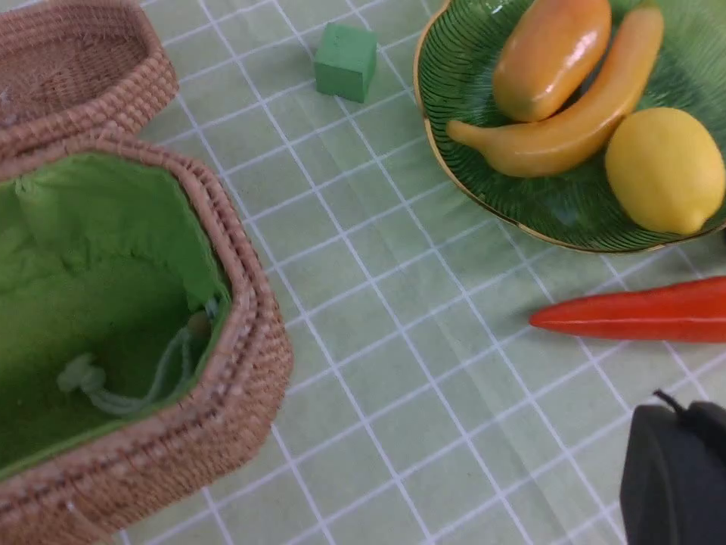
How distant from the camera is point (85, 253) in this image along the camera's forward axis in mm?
398

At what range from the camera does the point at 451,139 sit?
1.521 feet

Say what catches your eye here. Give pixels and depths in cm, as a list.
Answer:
- basket lid [35, 75]: 45.9 cm

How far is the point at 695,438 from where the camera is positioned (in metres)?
0.099

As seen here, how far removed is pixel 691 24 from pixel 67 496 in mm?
478

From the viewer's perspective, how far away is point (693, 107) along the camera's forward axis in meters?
0.472

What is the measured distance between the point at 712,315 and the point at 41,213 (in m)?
0.374

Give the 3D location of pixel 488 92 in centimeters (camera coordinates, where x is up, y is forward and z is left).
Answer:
(12.9, 48.9, -9.1)

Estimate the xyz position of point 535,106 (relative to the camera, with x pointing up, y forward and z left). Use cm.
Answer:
(10.4, 42.4, -10.8)

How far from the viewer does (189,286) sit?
40.0 cm

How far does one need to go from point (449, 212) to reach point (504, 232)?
0.131ft

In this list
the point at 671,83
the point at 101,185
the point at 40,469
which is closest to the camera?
the point at 40,469

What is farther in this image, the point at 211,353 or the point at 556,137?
the point at 556,137

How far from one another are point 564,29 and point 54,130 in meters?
0.297

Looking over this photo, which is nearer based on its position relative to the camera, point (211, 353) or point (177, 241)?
point (211, 353)

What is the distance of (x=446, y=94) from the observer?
481 mm

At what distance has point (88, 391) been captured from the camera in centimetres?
40.2

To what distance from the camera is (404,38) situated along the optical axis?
522mm
